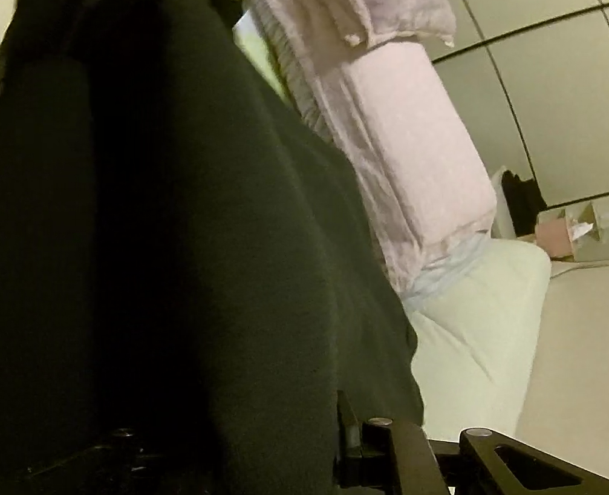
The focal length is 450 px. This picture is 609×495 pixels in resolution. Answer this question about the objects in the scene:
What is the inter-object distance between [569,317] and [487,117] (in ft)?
4.442

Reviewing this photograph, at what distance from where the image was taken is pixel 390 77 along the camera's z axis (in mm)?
836

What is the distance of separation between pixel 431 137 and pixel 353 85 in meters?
0.202

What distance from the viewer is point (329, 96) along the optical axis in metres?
0.814

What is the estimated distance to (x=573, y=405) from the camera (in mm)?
713

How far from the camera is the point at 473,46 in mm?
2008

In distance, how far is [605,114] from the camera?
177.8 centimetres

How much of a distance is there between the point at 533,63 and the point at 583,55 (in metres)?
0.274

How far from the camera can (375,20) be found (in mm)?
758

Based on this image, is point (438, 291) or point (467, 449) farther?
point (438, 291)

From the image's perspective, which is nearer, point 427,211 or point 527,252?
point 427,211

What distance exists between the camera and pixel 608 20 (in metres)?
1.610

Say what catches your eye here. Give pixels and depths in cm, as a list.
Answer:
- pink folded bedding [401, 129]: 82.0 cm

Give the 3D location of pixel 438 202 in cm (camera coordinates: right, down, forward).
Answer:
(25.3, -8.9, 83.0)

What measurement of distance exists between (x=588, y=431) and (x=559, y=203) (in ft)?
5.596

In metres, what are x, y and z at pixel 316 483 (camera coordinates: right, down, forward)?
(0.002, 0.047, 0.082)

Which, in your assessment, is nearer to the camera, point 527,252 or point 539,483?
point 539,483

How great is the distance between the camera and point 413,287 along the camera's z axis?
83.6cm
